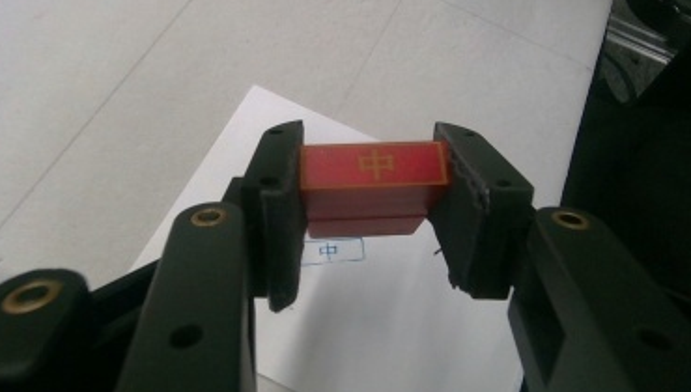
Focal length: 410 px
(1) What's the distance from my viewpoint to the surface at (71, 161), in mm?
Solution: 163 millimetres
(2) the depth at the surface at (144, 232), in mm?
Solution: 156 millimetres
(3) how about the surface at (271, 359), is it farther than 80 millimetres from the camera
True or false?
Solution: true
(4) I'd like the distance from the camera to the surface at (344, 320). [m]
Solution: 0.153 metres
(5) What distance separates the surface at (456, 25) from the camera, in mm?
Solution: 213 millimetres
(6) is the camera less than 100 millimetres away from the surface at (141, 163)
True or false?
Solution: false
